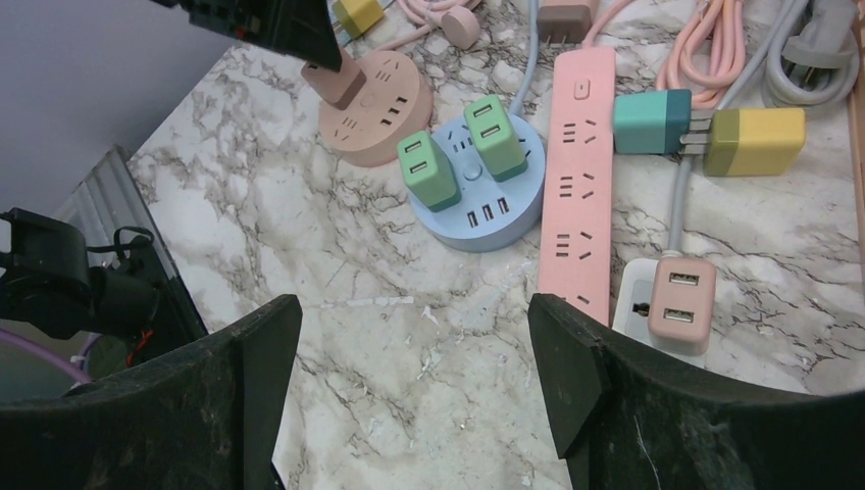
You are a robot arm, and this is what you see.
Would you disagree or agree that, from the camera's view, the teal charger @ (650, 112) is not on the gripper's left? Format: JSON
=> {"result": "agree"}
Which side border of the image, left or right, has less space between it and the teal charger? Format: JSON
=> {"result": "right"}
